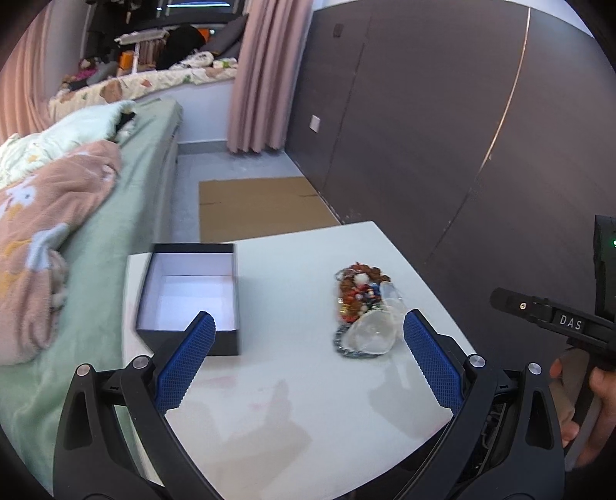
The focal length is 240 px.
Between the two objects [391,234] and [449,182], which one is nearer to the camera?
[449,182]

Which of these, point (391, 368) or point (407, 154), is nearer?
point (391, 368)

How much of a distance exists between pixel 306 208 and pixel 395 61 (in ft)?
2.855

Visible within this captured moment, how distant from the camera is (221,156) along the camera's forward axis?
157.5 centimetres

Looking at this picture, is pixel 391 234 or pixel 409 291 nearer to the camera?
pixel 409 291

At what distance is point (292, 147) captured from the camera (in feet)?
5.449

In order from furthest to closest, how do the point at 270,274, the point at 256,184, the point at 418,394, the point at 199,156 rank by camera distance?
the point at 199,156 > the point at 256,184 > the point at 270,274 > the point at 418,394

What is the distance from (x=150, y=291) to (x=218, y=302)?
0.287ft

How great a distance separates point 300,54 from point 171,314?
1755 millimetres

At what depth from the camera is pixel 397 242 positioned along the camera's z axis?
880 mm

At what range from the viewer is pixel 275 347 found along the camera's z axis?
0.250 meters

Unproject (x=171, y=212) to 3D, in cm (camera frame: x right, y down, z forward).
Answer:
(-68.1, -17.0, 103.4)

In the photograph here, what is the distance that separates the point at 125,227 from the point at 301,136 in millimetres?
1393

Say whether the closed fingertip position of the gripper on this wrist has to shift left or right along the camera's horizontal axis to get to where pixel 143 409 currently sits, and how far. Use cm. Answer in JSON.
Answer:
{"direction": "left", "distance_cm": 4.5}

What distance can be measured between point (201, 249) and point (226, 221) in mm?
852

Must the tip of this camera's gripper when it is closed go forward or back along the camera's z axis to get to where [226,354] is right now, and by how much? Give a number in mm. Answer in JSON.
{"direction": "forward", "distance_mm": 95}

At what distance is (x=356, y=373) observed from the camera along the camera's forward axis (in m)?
0.242

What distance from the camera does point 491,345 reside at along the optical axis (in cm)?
51.3

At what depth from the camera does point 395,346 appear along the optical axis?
10.82 inches

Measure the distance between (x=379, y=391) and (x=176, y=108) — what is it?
4.967 ft

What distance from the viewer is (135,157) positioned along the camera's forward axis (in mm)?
509

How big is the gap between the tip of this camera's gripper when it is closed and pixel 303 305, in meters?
0.175

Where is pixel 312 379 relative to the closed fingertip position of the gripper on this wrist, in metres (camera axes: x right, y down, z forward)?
(0.005, 0.110, 0.099)

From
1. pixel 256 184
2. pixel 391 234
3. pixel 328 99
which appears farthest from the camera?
pixel 256 184

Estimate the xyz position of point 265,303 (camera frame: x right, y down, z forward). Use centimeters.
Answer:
(-5.4, 7.2, 29.2)

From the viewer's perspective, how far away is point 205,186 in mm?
1249

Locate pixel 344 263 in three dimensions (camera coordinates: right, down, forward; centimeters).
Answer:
(5.7, 2.6, 37.1)
